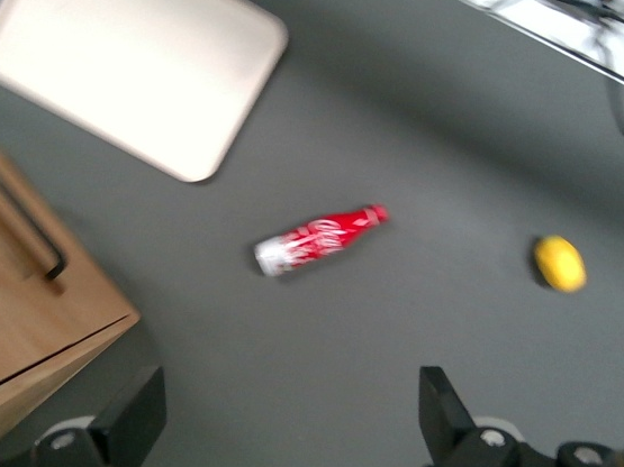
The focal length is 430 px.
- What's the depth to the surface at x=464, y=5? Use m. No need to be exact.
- 0.64m.
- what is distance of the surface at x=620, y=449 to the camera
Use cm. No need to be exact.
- 69cm.
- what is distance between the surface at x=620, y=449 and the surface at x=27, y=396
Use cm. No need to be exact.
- 84cm.
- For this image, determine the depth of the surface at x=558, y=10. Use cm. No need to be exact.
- 64cm.
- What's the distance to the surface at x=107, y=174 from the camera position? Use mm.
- 642mm.
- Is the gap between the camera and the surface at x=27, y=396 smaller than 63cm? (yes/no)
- Yes.
